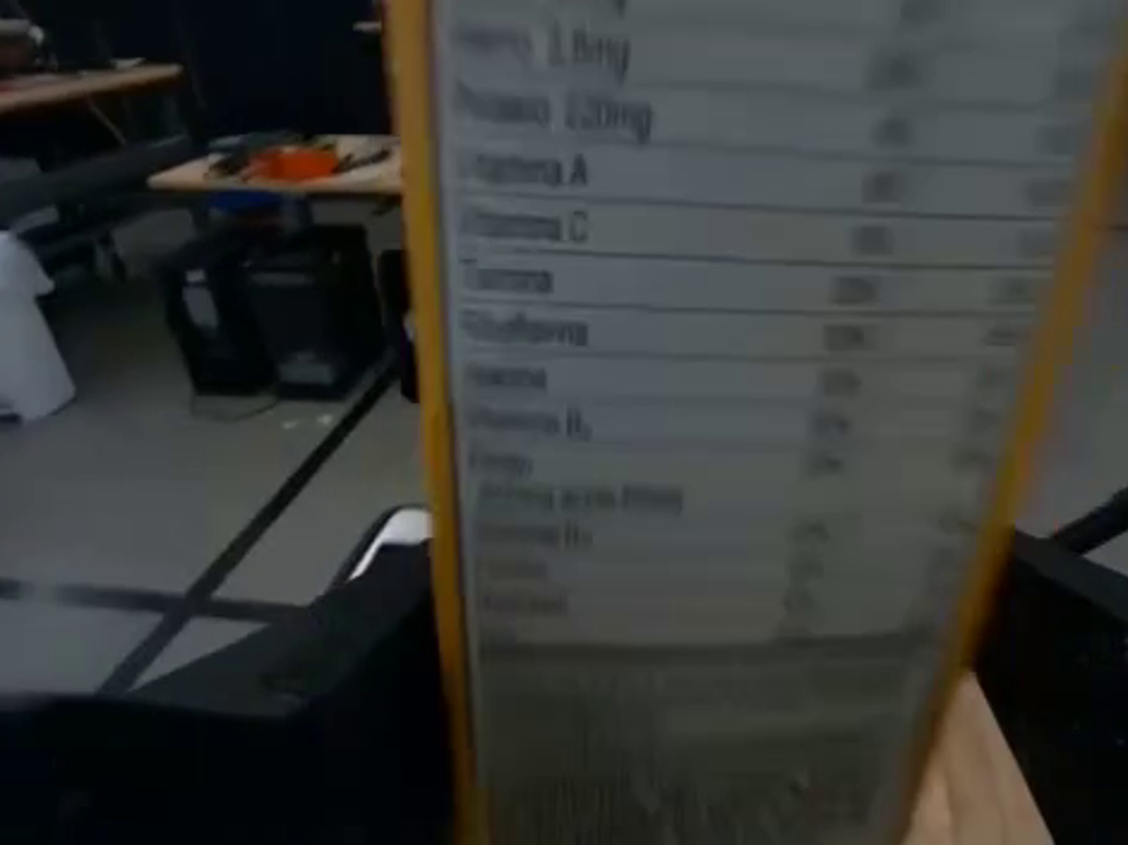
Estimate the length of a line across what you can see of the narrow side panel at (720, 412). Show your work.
Actual span: about 5.5 cm
Opposite edges: (426, 412), (1040, 412)
Span in the image = 1040 - 426 = 614 px
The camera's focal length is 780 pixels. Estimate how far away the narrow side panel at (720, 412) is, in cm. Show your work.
Distance from the camera = focal length * actual span / span in the image = 780 * 5.5 / 614 = 7.0 cm
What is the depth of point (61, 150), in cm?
304.1
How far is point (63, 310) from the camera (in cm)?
335.7
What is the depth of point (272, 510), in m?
2.21
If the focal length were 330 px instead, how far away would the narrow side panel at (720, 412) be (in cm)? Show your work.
Distance from the camera = focal length * actual span / span in the image = 330 * 5.5 / 614 = 3.0 cm
